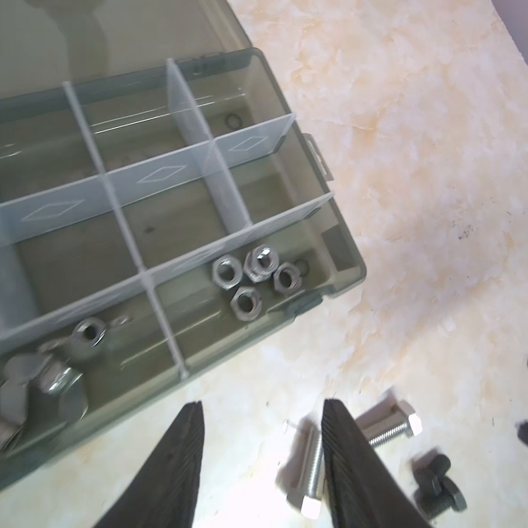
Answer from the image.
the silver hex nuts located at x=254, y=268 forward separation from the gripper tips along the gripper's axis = 136 millimetres
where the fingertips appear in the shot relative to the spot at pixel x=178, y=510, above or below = above
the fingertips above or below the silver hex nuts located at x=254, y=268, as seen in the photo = below
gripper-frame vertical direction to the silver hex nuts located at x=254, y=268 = down
